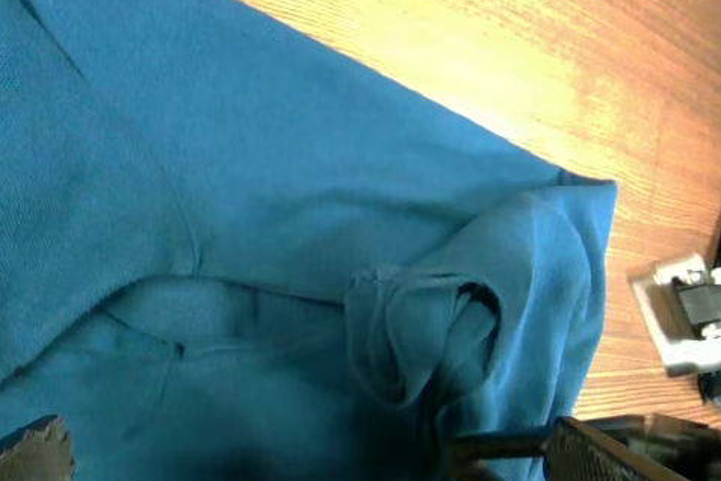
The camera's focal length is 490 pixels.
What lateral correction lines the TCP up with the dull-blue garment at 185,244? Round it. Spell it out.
left: five centimetres

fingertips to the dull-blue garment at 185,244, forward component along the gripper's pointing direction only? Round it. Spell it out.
ten centimetres

